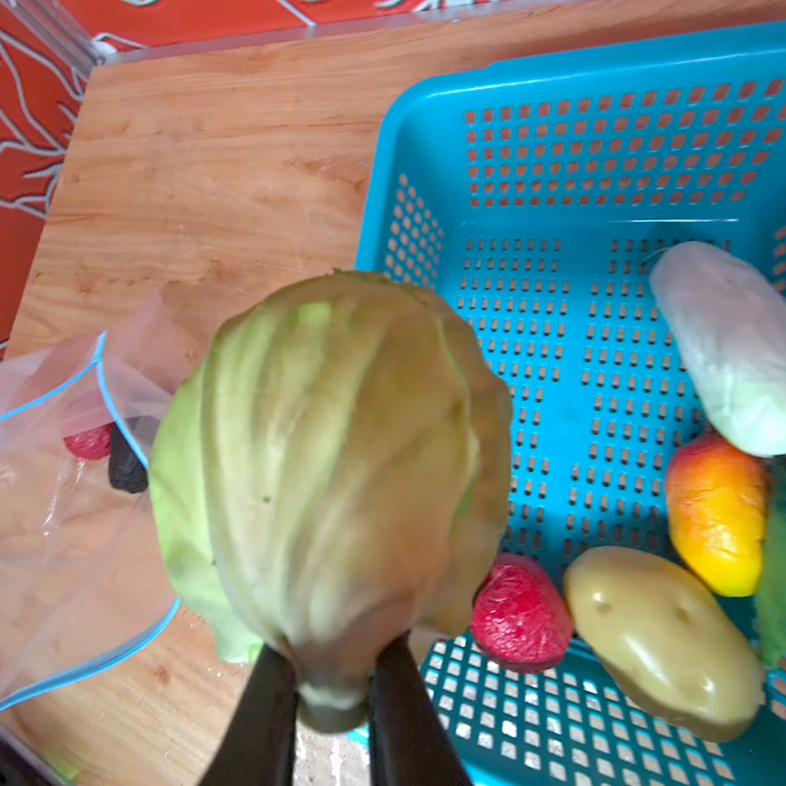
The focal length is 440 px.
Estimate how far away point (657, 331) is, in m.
0.294
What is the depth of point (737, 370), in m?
0.222
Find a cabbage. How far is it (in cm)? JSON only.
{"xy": [333, 477], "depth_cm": 7.6}
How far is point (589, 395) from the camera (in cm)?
30.2
